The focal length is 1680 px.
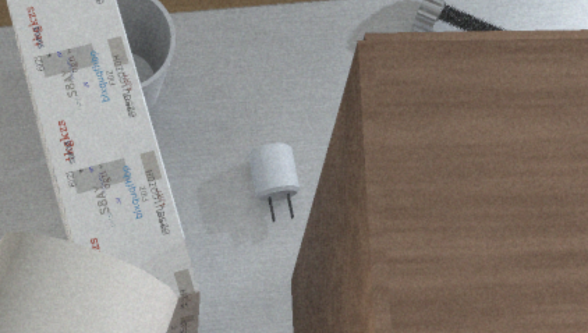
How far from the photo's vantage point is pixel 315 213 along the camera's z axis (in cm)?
93.3

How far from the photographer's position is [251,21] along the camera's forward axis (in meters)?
1.184

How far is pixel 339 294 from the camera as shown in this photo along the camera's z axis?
32.05 inches

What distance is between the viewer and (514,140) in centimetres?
70.6

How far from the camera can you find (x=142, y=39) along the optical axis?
114.2 centimetres

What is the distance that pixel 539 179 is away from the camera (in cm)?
70.1

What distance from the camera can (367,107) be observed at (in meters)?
0.705
